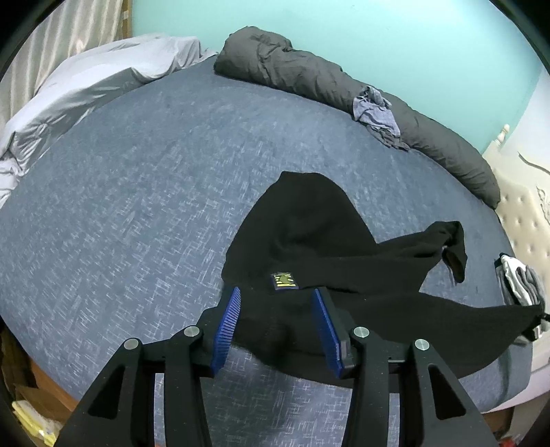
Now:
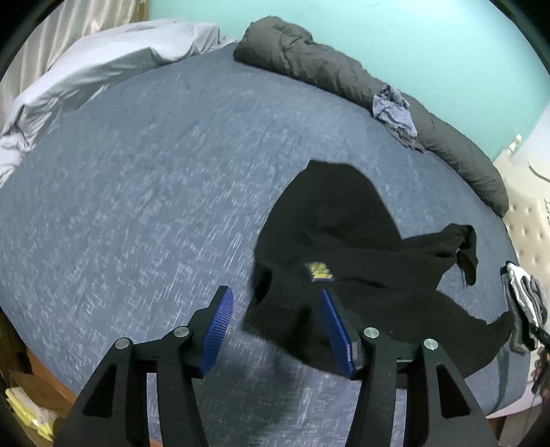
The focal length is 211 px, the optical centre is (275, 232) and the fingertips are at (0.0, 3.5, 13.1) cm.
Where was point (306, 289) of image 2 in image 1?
[273, 298]
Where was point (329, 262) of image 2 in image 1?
[295, 272]
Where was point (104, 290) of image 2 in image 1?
[95, 305]
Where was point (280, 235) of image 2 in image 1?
[249, 248]
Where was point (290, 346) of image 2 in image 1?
[260, 352]
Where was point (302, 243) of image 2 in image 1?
[271, 256]
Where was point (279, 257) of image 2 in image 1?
[246, 270]
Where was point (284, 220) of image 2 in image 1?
[254, 234]
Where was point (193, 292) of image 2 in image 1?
[171, 304]
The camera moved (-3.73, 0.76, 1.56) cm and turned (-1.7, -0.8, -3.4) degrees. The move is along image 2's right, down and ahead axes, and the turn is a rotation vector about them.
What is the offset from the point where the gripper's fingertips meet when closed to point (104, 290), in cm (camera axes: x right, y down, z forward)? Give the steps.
Same point in image 1: (95, 305)
Lens distortion: too large to triangulate
Depth by eye ~ 16.3 cm
Right of the camera ~ -18.2 cm
Down from the camera ~ 6.1 cm
From the fingertips = (right, down, depth) - fingertips = (-18.2, 6.1, 16.3) - (0.0, 3.5, 13.1) = (-18.2, 2.6, 3.2) cm
Between the fingers? no
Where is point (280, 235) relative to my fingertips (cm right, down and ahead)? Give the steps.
Same point in image 1: (249, 248)
Lens distortion: small
Without the rotation = (249, 248) rotated by (1.7, 0.8, 3.4) degrees = (251, 240)
Disparity in x = 251 - 280 = -29 px
Pixels from centre = 251 - 275 = -24 px
Depth = (focal length * move right - pixels from centre * move ahead) / disparity = (211 * (-3.73) - (-24) * 1.56) / (-29) = (-787.03 - (-37.44)) / (-29) = -749.59 / (-29) = 25.8 cm
Right of the camera = (x - centre x) * depth / focal length = (280 - 275) * 25.8 / 211 = 0.6 cm
Down from the camera = (y - centre y) * depth / focal length = (235 - 232) * 25.8 / 211 = 0.4 cm
From the fingertips = (right, down, depth) - fingertips = (0.6, 0.4, 25.8) - (0.0, 3.5, 13.1) = (0.6, -3.1, 12.7) cm
Between the fingers? no
